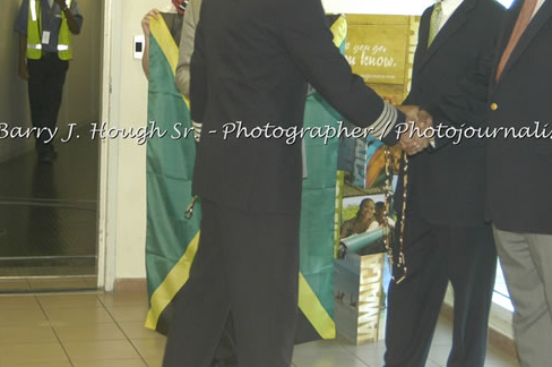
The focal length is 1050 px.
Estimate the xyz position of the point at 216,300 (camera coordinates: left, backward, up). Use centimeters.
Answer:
(20, -352, -39)

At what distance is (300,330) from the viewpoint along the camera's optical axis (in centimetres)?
496

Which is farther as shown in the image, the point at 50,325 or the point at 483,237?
the point at 50,325

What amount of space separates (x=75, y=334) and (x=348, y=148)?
159cm

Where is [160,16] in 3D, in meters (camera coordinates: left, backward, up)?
(0.55, -4.94, 0.80)

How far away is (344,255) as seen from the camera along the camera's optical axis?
508 centimetres

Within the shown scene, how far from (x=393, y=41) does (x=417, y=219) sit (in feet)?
3.52

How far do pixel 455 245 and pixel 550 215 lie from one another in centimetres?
72

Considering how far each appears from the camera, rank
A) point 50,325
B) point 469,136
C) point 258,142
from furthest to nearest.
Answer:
point 50,325
point 469,136
point 258,142

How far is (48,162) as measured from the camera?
11.2 metres

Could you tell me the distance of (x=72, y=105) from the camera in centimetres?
1350

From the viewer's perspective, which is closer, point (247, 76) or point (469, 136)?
point (247, 76)

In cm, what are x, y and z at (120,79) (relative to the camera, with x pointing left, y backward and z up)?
(87, -578, 58)

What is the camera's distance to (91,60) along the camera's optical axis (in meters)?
13.9

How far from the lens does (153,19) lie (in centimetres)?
495

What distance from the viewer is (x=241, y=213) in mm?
3257

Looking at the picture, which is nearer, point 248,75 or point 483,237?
point 248,75

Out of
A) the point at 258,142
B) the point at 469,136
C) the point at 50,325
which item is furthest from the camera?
the point at 50,325

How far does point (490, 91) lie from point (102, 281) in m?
3.02

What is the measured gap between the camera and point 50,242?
23.5 ft

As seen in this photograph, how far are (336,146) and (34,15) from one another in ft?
19.7

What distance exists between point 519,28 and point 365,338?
2024 mm

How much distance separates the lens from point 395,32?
486cm
